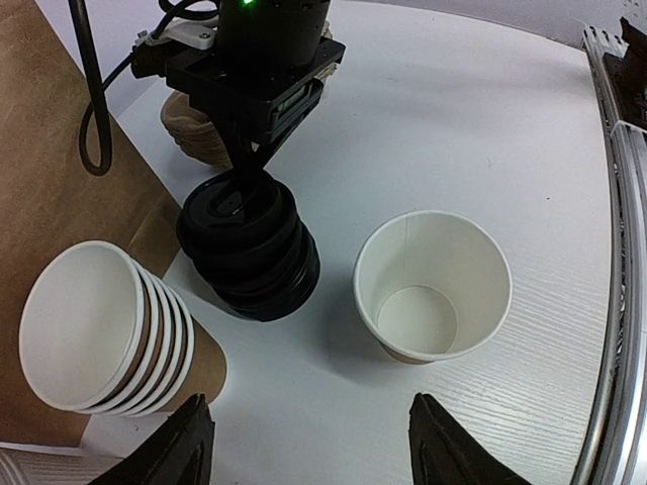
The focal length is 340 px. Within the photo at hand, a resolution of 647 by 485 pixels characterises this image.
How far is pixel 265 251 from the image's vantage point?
22.6 centimetres

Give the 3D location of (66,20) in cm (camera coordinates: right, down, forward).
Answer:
(-37.5, -32.7, 35.5)

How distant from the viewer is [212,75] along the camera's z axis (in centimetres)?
15.1

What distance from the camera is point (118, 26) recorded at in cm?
44.2

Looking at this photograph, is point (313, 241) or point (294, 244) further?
point (313, 241)

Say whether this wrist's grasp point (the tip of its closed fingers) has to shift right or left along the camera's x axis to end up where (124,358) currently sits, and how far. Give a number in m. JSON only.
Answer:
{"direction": "left", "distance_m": 0.079}

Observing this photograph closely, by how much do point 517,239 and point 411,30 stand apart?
1.344ft

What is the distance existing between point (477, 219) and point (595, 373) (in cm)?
17.5

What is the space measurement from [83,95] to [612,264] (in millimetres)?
460

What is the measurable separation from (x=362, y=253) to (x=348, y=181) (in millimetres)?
159

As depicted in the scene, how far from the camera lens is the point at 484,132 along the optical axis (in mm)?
343

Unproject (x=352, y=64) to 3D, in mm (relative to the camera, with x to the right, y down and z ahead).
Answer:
(55, -248, 451)

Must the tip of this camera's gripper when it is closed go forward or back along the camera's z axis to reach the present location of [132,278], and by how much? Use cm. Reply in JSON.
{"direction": "forward", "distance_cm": 4.9}

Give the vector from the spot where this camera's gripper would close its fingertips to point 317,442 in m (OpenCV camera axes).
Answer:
(0.003, 0.094, 0.123)

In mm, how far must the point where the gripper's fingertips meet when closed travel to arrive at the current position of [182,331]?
109

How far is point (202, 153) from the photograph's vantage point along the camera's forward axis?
0.308 meters

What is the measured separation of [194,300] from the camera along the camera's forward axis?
0.293 m

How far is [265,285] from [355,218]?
0.370 feet

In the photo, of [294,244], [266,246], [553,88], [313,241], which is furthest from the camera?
[553,88]

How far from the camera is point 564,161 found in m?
0.308

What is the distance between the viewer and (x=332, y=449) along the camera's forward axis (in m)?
0.212

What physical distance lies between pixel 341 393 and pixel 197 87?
21.9cm

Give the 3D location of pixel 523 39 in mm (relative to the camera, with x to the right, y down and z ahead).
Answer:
(358, -336, 447)

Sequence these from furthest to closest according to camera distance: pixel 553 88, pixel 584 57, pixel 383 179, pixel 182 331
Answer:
pixel 584 57 → pixel 553 88 → pixel 383 179 → pixel 182 331

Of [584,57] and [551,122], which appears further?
[584,57]

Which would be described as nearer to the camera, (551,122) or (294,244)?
(294,244)

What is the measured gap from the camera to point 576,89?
369 mm
